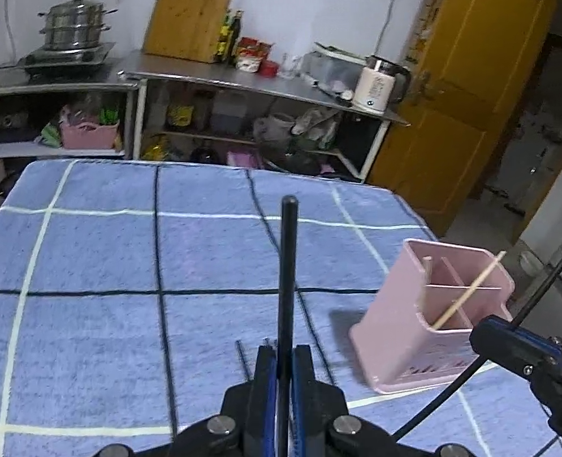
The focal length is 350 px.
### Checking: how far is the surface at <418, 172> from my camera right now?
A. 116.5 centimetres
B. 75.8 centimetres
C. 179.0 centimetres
C.

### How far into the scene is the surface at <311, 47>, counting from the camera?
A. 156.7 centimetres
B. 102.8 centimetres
A.

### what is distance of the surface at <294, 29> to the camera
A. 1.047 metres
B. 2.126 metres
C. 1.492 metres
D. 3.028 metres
C.

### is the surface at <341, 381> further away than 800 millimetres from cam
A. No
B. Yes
A.

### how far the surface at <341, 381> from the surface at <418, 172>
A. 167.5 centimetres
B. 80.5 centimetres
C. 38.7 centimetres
A.

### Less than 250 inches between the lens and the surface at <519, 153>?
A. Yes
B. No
A.

